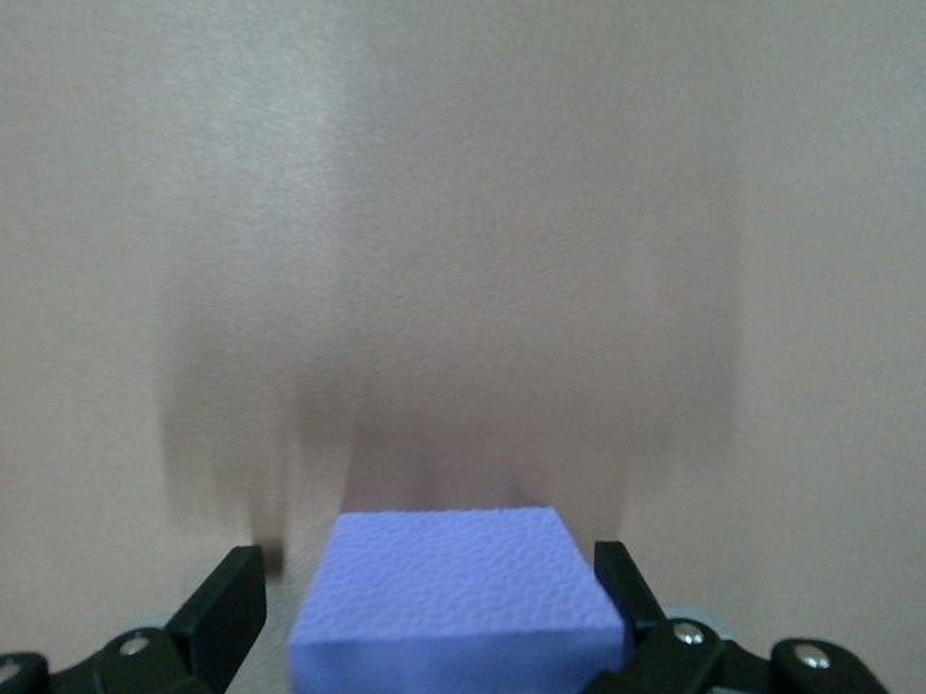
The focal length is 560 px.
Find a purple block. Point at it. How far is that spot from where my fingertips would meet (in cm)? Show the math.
Where the fingertips would meet: pixel (429, 552), depth ≈ 16.4 cm
Purple block: pixel (428, 600), depth ≈ 10.9 cm
Forward = object depth − fingertip depth = 10.9 − 16.4 = -5.5 cm
Right of the fingertips ≈ 0.3 cm
Down from the fingertips ≈ -1.1 cm
Distance = √(forward² + right² + down²) = √((-5.5)² + 0.3² + (-1.1)²) = 5.6 cm
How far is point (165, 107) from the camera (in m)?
0.140
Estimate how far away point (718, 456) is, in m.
0.161
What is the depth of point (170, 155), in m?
0.141
